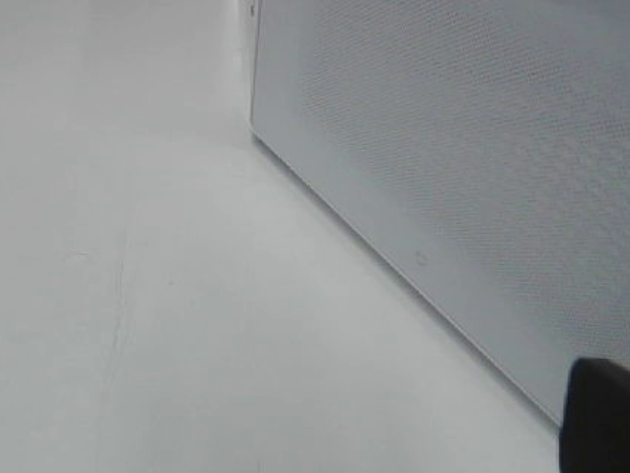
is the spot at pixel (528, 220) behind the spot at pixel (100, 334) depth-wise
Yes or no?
No

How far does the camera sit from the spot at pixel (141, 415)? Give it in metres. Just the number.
0.392

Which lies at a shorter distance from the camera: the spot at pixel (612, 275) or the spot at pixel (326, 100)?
spot at pixel (612, 275)

